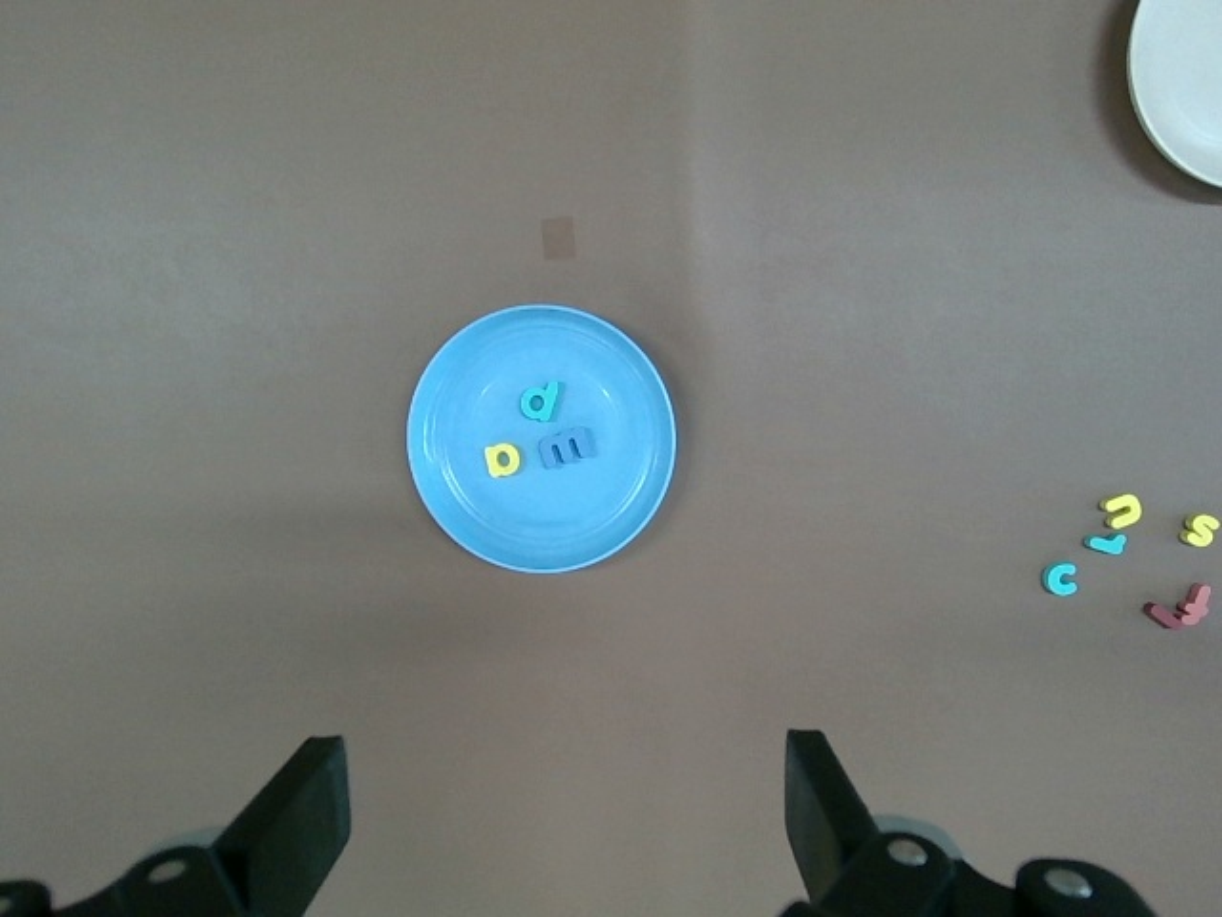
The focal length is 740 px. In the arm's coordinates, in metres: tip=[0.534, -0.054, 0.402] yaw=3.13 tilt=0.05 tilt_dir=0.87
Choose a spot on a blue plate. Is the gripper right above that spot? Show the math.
Blue plate: pixel (541, 419)
Spot straight below the gripper: (621, 480)
Error right in the image ≈ -0.060 m
Error up in the image ≈ 0.048 m
Image right, in the arm's axes = (cos(yaw), sin(yaw)) = (cos(3.13), sin(3.13)) = (-1.000, 0.012)
Image up, in the arm's axes = (-sin(yaw), cos(yaw)) = (-0.012, -1.000)
Move = error right * image right + error up * image up = -0.060 * (-1.000, 0.012) + 0.048 * (-0.012, -1.000) = (0.059, -0.049) m
New position = tip + move = (0.534, -0.054) + (0.059, -0.049) = (0.593, -0.103) m
Length of the move = sqrt(0.059^2 + (-0.049)^2) = 0.077 m
Lined up (within 0.02 m)? 0.077 >= 0.02, so no
